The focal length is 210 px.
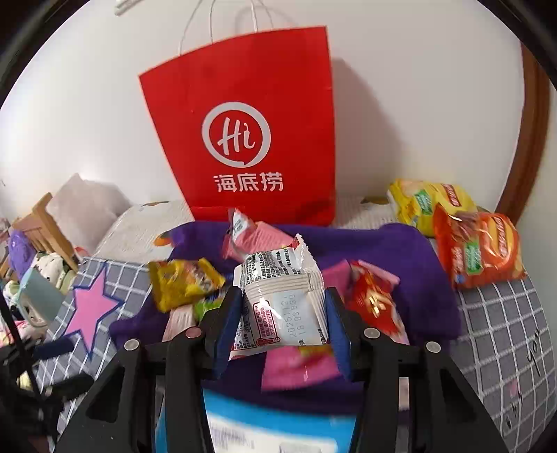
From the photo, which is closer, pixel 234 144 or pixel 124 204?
pixel 234 144

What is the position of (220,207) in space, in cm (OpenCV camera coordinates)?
(-9.2, -4.5, 30.7)

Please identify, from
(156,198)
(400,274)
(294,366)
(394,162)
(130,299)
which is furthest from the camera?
(156,198)

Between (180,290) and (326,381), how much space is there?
17.4 centimetres

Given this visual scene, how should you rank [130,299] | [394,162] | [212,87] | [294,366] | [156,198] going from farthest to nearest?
1. [156,198]
2. [394,162]
3. [130,299]
4. [212,87]
5. [294,366]

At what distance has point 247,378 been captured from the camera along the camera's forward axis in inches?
6.73

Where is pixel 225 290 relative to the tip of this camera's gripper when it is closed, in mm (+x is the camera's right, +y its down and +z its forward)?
(-64, 22, 99)

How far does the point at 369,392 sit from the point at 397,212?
0.32 meters

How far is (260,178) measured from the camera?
26.0 centimetres

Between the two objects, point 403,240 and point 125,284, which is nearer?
point 403,240

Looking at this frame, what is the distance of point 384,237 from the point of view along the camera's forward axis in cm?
25.0

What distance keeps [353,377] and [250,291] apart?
0.232 feet

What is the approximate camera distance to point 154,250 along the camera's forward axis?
1.081 feet

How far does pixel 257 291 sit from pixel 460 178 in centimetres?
46.3

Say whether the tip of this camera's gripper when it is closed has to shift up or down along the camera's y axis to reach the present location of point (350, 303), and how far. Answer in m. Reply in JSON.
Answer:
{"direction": "down", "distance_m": 0.020}

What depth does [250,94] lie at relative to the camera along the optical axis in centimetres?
18.4

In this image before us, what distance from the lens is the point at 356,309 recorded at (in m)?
0.17

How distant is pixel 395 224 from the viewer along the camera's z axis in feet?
0.86

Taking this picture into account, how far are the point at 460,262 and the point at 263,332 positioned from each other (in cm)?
24.3

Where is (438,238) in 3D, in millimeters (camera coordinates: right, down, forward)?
(202, 2, 226)

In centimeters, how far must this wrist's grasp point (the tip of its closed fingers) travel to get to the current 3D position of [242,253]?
12.1

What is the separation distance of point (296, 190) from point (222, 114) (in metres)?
0.13

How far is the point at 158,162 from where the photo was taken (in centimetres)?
38.2

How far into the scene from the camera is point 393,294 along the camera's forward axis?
0.21 metres

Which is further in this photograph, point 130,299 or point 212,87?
point 130,299

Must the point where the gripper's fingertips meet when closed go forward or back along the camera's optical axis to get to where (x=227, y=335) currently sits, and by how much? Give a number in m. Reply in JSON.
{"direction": "back", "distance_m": 0.047}

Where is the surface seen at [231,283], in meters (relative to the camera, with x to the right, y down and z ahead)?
(-0.059, 0.052, 0.238)
